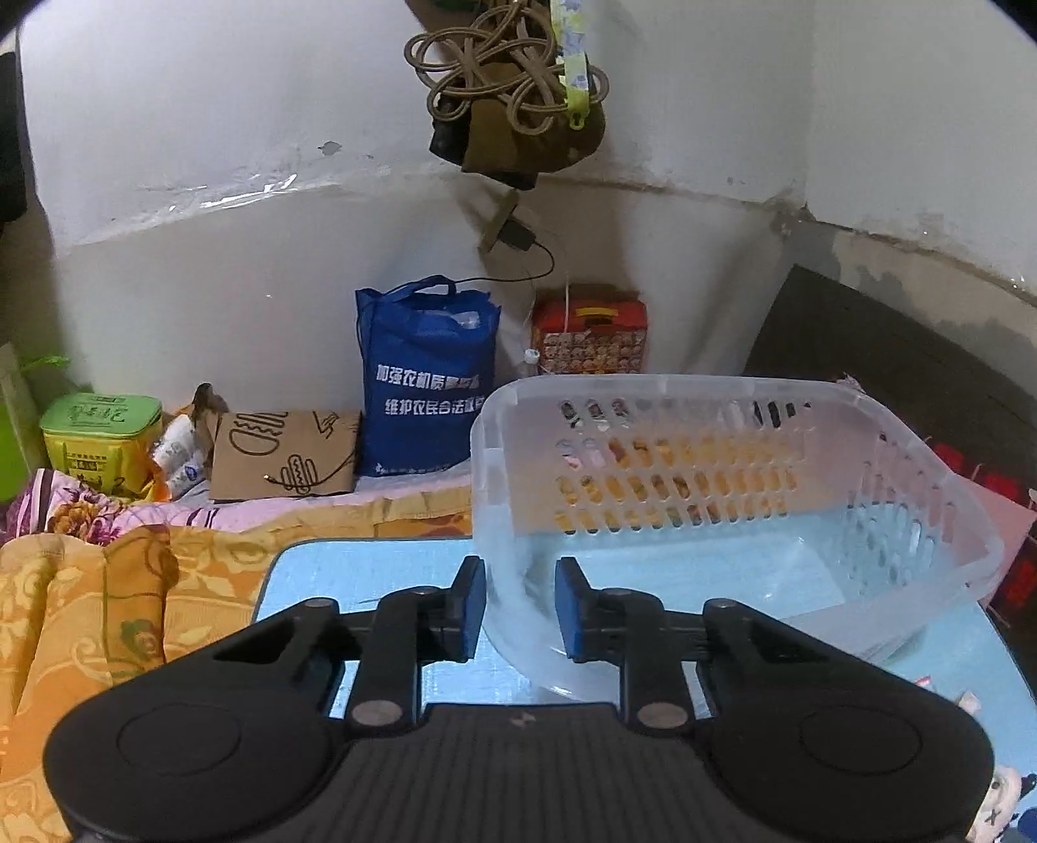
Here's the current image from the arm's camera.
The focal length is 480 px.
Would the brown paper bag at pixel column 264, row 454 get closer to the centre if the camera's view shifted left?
yes

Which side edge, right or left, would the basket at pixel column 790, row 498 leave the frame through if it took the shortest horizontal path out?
right

